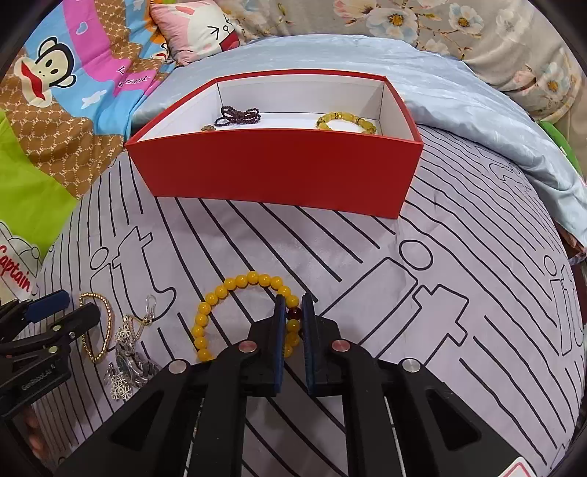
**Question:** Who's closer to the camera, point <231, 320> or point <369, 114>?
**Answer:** It's point <231, 320>.

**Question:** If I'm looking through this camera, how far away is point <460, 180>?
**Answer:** 18.1cm or so.

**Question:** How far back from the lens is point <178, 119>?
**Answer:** The depth is 20.1cm.

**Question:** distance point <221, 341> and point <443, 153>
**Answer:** Straight line: 28.6cm.

